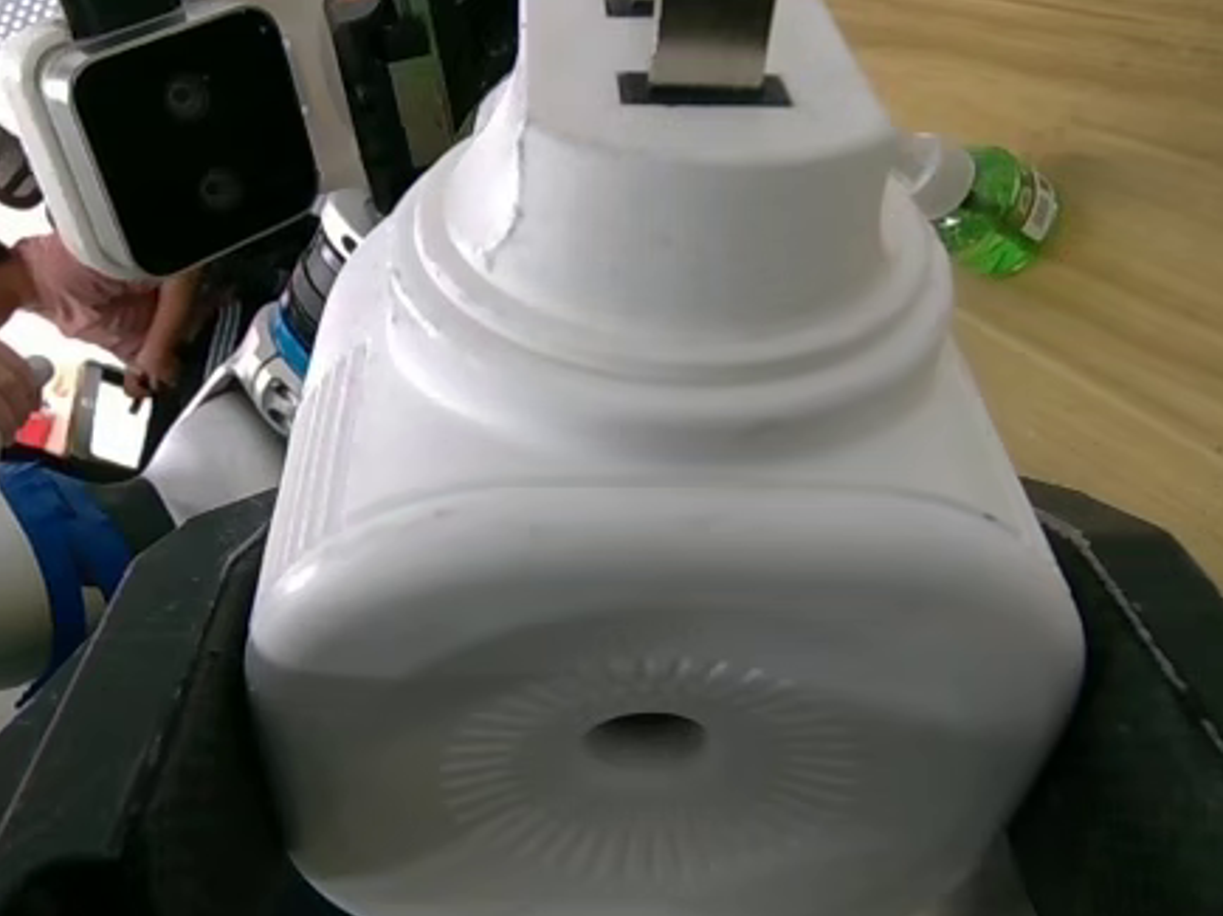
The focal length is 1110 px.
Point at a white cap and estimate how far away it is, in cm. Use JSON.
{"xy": [939, 170], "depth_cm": 41.7}
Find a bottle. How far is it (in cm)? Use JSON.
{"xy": [990, 201], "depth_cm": 42.7}
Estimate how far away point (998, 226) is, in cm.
43.2
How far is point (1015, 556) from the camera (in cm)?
6.6
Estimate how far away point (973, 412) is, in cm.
7.5
